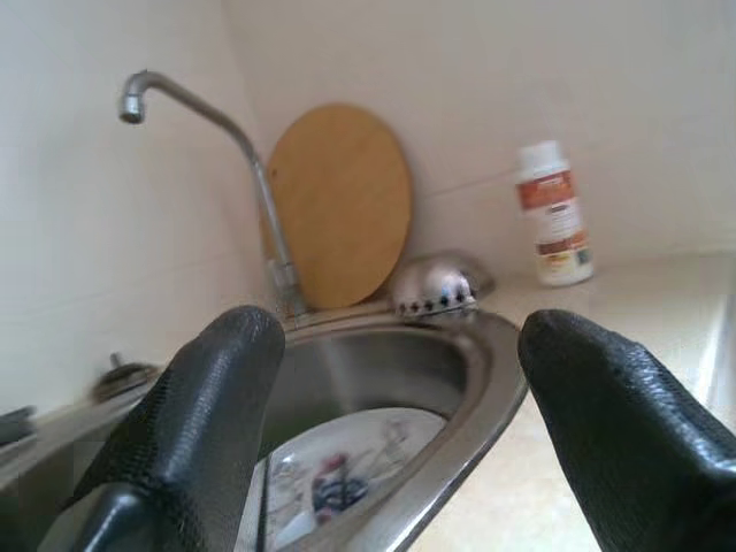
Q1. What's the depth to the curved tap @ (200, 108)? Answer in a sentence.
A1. From the look of it, the curved tap @ (200, 108) is 570 millimeters from the camera.

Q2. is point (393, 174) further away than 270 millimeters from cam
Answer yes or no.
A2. Yes

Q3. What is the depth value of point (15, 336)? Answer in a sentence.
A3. From where the picture was taken, point (15, 336) is about 497 millimeters away.

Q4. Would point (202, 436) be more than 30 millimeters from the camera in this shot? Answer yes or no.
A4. Yes

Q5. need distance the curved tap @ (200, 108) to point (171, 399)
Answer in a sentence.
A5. In the real scene, the curved tap @ (200, 108) and point (171, 399) are separated by 581 millimeters, point to point.

